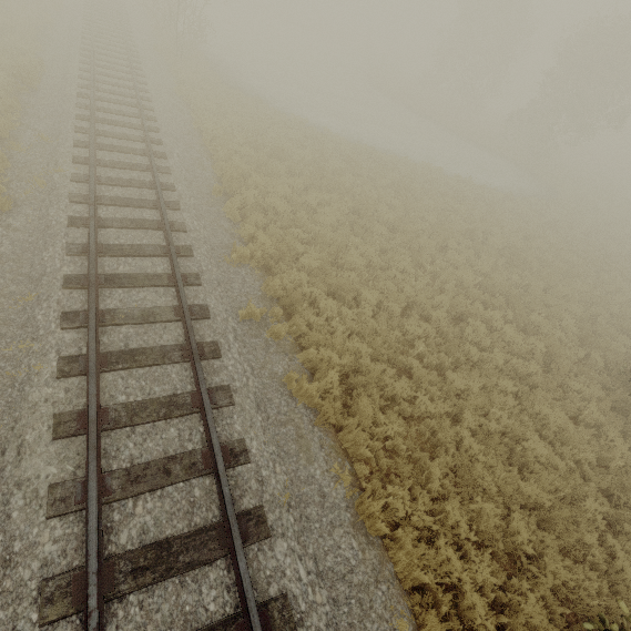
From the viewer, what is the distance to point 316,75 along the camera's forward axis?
33.1 m

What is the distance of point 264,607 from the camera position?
4.28 m

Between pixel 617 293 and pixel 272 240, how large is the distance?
1660 centimetres

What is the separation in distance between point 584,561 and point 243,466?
21.8 feet

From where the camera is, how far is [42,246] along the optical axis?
715cm

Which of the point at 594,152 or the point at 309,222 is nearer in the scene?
the point at 309,222

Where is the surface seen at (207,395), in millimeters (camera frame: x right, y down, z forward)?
(-1731, 1274, 5718)

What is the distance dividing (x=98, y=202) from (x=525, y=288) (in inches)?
576

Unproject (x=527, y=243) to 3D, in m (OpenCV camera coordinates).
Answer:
(9.80, -3.36, 16.44)

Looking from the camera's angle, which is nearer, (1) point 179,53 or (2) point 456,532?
(2) point 456,532

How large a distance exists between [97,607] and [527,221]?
74.6 feet

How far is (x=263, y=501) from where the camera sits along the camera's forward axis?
5.12 m

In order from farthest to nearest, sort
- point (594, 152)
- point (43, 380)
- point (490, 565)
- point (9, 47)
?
1. point (594, 152)
2. point (9, 47)
3. point (490, 565)
4. point (43, 380)

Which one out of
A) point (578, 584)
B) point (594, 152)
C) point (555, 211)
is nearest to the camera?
point (578, 584)

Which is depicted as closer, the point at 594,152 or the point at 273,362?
the point at 273,362

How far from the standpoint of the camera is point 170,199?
9.65m

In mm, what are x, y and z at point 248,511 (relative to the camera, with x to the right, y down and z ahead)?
(-914, 2677, 4920)

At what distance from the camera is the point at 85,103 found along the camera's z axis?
39.2 feet

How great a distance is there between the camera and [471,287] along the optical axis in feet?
39.9

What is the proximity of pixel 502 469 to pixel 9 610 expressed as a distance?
7.50 metres

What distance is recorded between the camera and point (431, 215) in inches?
615
